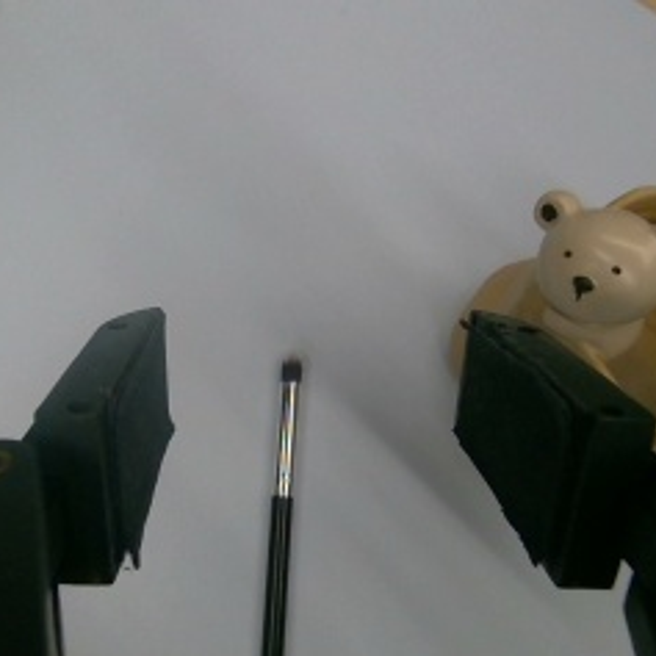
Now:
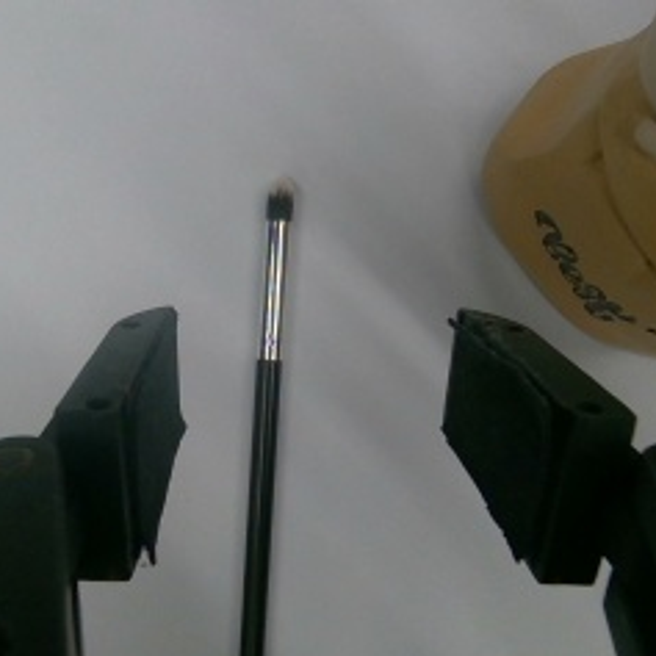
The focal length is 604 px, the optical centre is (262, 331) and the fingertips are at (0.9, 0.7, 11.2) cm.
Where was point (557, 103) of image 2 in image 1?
[497, 297]
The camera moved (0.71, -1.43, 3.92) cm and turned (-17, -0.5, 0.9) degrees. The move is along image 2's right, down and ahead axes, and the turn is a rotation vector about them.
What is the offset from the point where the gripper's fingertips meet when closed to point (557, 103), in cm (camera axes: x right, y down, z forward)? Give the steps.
Same point in image 1: (497, 297)
Lens distortion: small
Without the rotation = (497, 297) rotated by (17, 0.5, -0.9) degrees = (517, 104)
Parallax in x = 517 - 557 = -40 px
Pixels from centre = 517 - 262 = 255 px
Depth = (focal length * move right - pixels from centre * move ahead) / parallax = (604 * 0.71 - 255 * 3.92) / (-40) = (428.84 - 999.6) / (-40) = -570.76 / (-40) = 14.3 cm
Right of the camera ≈ 7.1 cm
Down from the camera ≈ -5.5 cm
From the fingertips = (right, down, depth) - fingertips = (7.1, -5.5, 14.3) - (0.9, 0.7, 11.2) = (6.2, -6.2, 3.1) cm
If I closed now, would that point be between the fingertips? no
